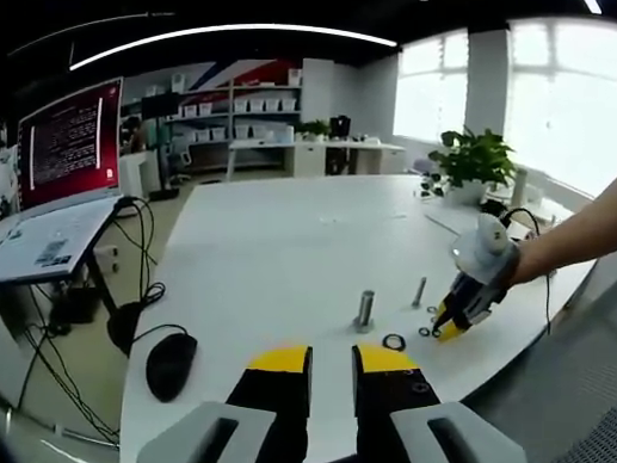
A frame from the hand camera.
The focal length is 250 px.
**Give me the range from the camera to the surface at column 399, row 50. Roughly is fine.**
3.7 m.

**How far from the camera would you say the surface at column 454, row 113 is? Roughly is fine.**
2.8 m.

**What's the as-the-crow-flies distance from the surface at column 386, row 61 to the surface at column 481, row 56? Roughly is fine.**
2.8 m.

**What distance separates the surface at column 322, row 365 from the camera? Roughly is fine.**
0.3 m.

